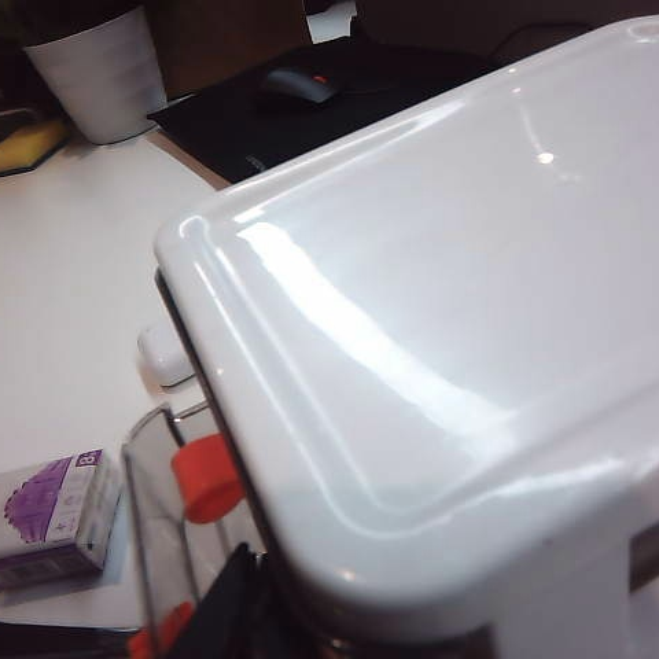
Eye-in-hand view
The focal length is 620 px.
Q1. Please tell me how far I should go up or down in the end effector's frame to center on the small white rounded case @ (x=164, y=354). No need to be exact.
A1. Go 12 cm down.

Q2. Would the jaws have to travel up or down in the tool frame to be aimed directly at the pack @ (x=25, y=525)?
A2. You'd move down.

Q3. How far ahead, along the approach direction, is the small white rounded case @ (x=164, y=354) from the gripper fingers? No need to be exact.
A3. Approximately 24 cm.

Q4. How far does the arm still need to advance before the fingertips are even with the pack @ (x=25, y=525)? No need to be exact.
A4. The pack @ (x=25, y=525): 12 cm.

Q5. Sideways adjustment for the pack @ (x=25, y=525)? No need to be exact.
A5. Just about 12 cm left.

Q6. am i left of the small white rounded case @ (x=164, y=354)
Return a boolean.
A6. false

